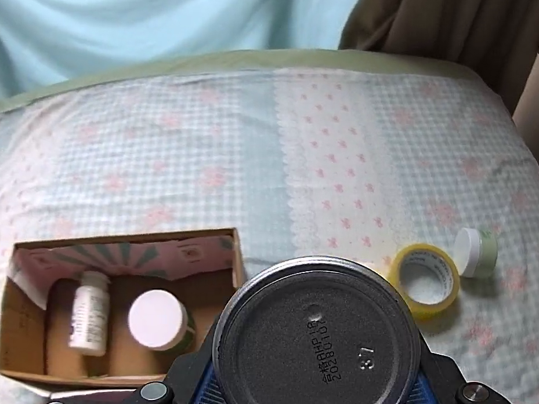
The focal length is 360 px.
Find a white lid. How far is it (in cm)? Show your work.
Location: (467, 252)
Edge pixels: (461, 275), (470, 227)
Size in pixels = √((470 - 461)² + (275 - 227)²) = 49 px
Physical size ≈ 6.5 cm
Distance = focal length × physical size / size in pixels = 360 × 6.5 / 49 = 47.8 cm
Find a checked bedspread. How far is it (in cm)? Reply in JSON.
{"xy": [258, 157], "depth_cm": 55.8}
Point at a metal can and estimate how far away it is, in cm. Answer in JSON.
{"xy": [316, 352], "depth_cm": 8.4}
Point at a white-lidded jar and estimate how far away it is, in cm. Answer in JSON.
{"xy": [156, 320], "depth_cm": 36.7}
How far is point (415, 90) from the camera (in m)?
0.671
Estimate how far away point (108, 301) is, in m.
0.404
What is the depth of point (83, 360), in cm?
37.5
